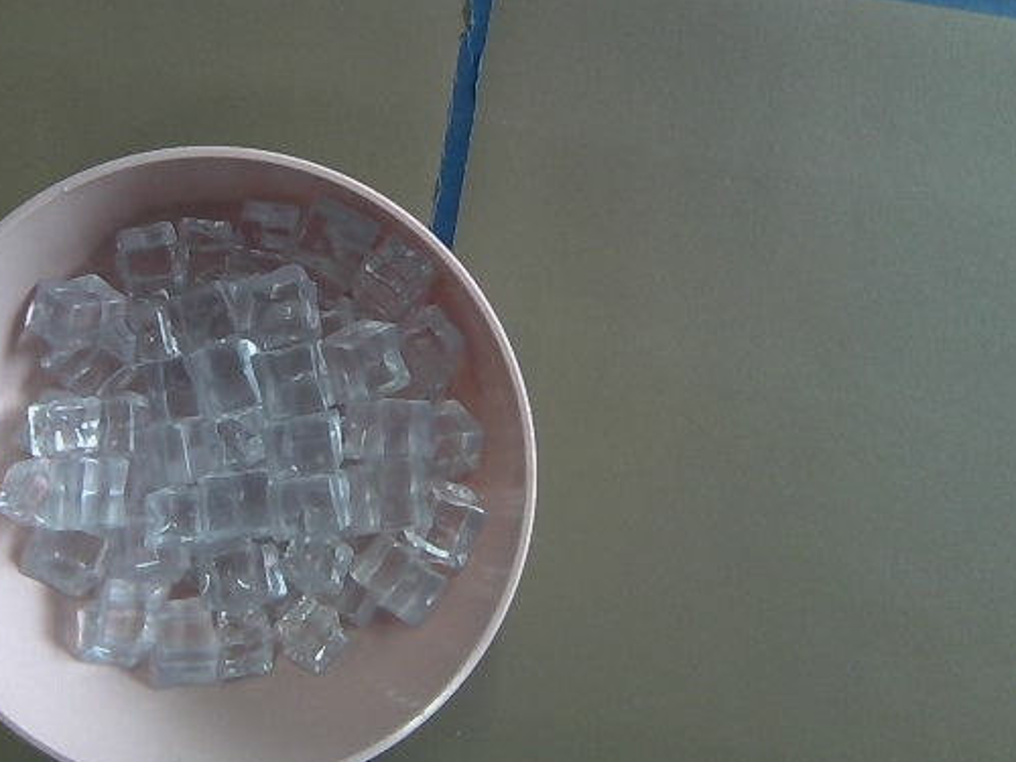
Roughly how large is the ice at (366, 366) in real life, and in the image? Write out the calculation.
Real size ≈ 2.7 cm
Edge pixels: (356, 322), (373, 397)
Size in pixels = √((373 - 356)² + (397 - 322)²) = 77 px
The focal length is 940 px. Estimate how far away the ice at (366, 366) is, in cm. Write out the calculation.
Distance = focal length × real size / size in pixels = 940 × 2.7 / 77 = 33.0 cm
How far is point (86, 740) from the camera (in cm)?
30.4
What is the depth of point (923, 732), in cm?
38.6
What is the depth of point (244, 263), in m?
0.336
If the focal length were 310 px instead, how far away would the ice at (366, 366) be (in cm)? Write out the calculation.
Distance = focal length × real size / size in pixels = 310 × 2.7 / 77 = 10.9 cm
